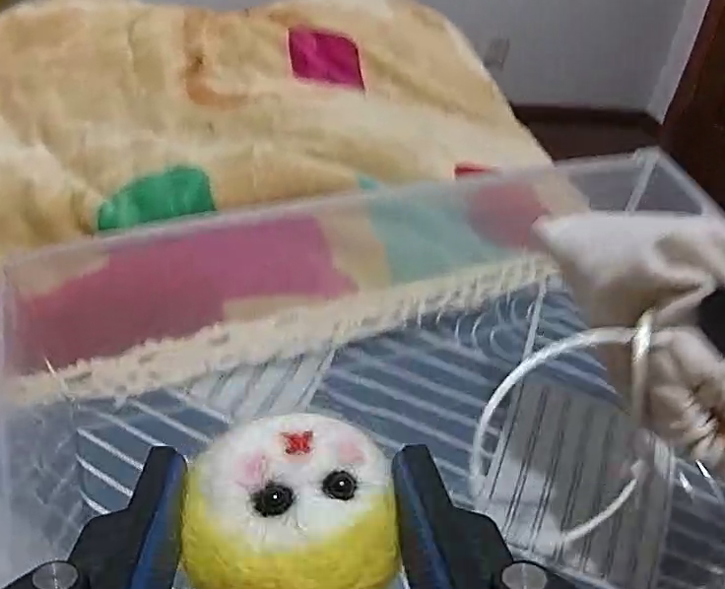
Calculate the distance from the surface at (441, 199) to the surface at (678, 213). The distance is about 0.108 metres.
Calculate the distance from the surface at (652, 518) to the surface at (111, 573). The distance is about 0.196 metres.
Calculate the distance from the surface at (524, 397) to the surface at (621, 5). The distance is about 2.035 metres.
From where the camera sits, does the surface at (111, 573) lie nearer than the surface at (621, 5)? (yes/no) yes
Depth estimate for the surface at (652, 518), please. The surface at (652, 518) sits about 0.199 metres away.
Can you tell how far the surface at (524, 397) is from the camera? Somewhere near 0.231 metres.
